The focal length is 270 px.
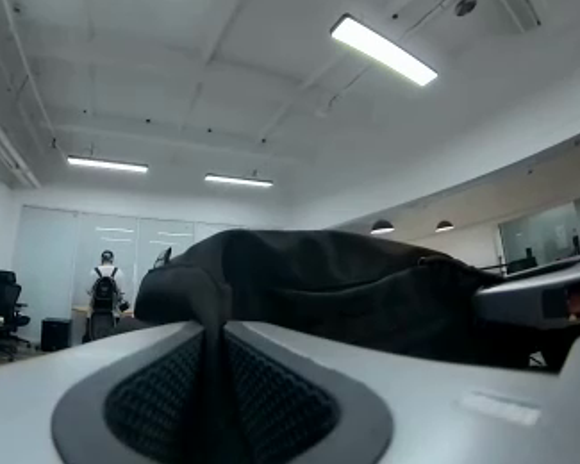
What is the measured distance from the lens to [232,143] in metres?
4.84

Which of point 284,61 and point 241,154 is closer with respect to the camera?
point 284,61

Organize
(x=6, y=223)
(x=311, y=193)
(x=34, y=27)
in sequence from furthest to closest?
1. (x=311, y=193)
2. (x=6, y=223)
3. (x=34, y=27)

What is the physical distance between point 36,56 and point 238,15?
2.52 metres

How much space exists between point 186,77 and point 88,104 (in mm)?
1761

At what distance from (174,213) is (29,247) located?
2.86 m

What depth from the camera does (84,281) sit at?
380.9 cm

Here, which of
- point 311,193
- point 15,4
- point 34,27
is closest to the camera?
point 15,4

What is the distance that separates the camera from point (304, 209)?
20.043 ft

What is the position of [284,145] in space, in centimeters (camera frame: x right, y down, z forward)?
(-6.7, -179.2, 545.5)

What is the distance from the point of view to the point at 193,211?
5.33 metres

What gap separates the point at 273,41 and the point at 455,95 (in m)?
2.58

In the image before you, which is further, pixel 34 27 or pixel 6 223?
pixel 6 223

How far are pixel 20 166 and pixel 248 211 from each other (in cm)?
461.8

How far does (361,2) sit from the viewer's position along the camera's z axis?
2.29 m

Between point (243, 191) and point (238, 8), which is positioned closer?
point (238, 8)

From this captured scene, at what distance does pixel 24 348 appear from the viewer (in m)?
2.70

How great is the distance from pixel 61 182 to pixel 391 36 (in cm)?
586.2

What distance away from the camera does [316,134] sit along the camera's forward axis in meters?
5.07

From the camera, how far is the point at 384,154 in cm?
438.1

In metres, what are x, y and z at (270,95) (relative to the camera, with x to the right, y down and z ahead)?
(-0.219, -2.004, 3.662)

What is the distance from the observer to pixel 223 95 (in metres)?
3.58

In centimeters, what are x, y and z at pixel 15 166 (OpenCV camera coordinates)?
(-396.8, -84.8, 253.9)
